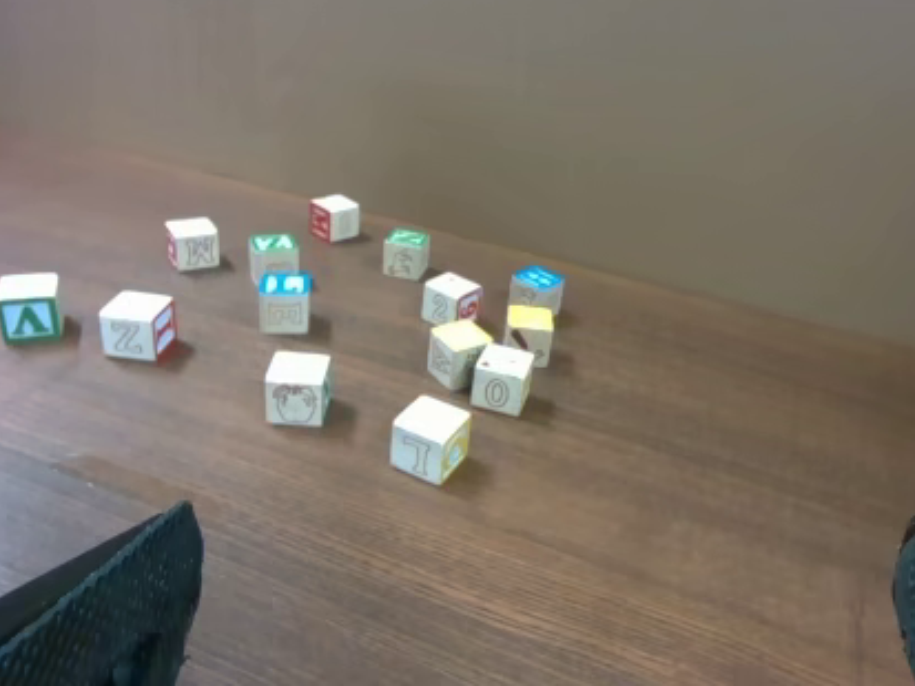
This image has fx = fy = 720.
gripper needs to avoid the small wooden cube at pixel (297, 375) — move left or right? Right
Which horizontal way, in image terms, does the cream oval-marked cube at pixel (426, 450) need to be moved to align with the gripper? Right
